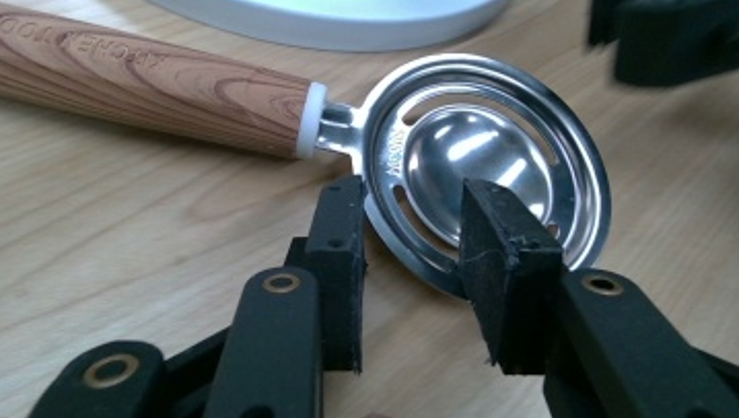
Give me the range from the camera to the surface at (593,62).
178 millimetres
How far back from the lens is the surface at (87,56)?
97 millimetres
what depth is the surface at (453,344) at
108 millimetres
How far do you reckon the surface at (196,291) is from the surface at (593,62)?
169 millimetres
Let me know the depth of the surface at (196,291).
97 millimetres
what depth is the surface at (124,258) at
97 millimetres
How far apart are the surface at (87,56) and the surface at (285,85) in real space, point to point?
43 millimetres
